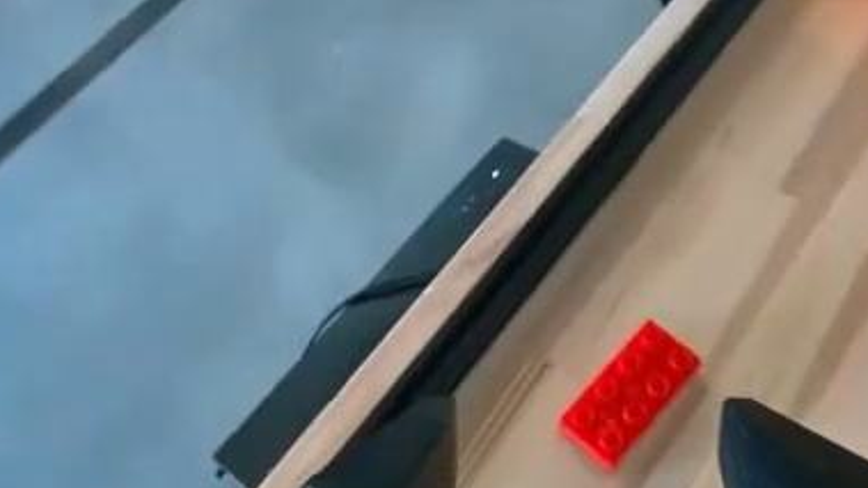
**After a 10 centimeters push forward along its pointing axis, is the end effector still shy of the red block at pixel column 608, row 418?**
yes

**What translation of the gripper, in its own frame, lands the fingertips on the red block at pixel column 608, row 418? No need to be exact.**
right by 2 centimeters, down by 10 centimeters, forward by 19 centimeters

